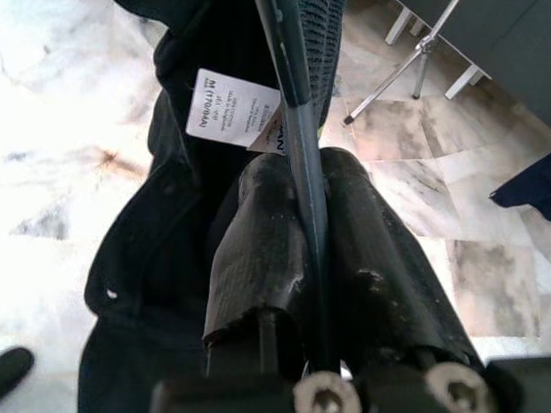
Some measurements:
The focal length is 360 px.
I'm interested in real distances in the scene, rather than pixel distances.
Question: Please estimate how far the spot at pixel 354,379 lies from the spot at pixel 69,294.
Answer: 857 mm

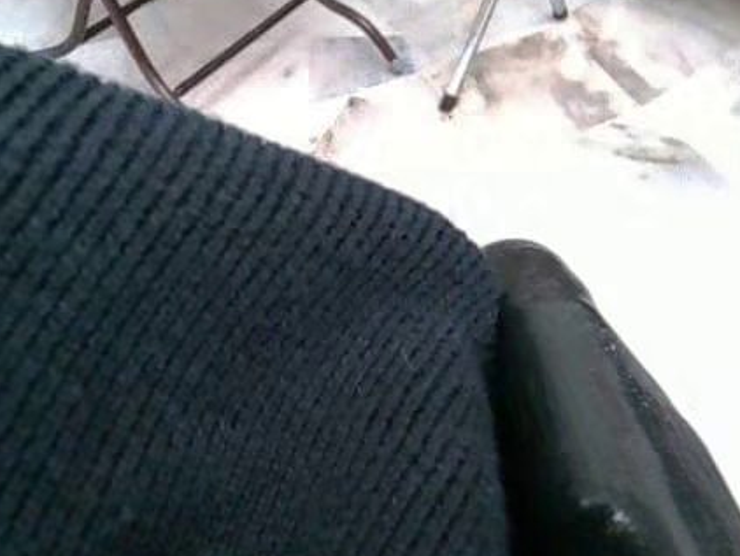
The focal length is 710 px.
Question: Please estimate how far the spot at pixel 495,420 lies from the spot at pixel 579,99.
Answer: 1292 mm

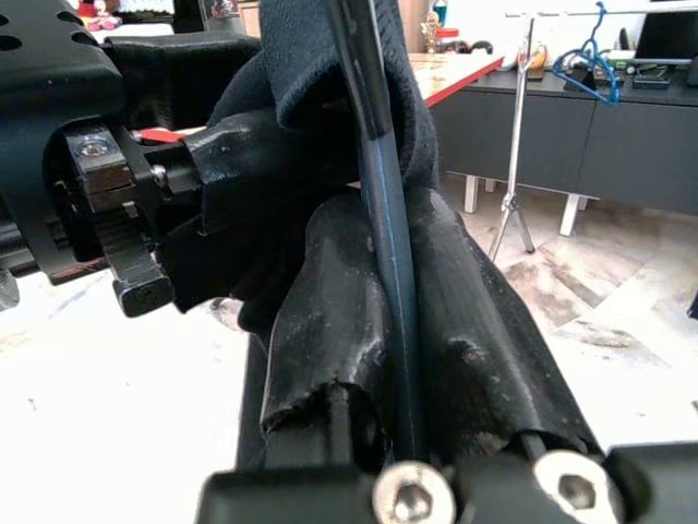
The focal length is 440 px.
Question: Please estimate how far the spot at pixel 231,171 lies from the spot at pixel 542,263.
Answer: 1387 mm

